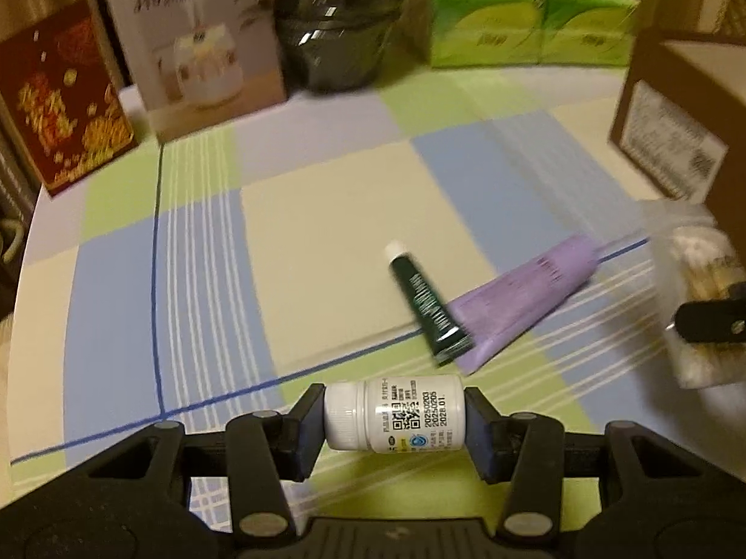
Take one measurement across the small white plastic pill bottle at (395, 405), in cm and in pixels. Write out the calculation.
Actual span ≈ 2.4 cm
Opposite edges: (394, 377), (397, 452)
Apparent span = √((397 - 394)² + (452 - 377)²) = 75 px
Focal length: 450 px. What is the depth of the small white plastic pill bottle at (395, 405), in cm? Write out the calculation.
Distance from the camera = focal length × actual span / apparent span = 450 × 2.4 / 75 = 14.4 cm
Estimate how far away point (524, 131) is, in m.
0.363
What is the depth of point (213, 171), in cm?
33.6
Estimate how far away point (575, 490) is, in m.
0.189
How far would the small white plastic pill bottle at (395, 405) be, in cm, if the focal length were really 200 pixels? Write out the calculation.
Distance from the camera = focal length × actual span / apparent span = 200 × 2.4 / 75 = 6.4 cm
